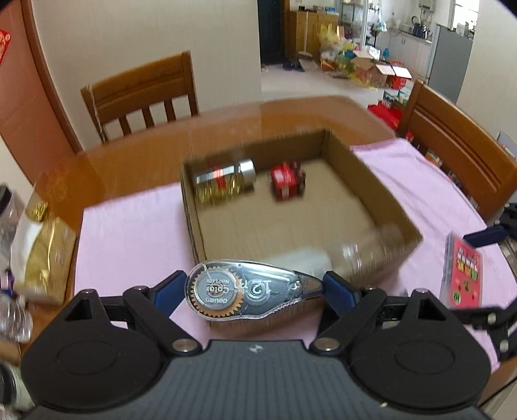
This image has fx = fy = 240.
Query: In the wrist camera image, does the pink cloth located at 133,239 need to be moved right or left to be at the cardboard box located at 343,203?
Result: right
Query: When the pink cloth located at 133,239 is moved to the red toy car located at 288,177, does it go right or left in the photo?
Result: right
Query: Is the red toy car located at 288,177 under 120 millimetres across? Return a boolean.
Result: true
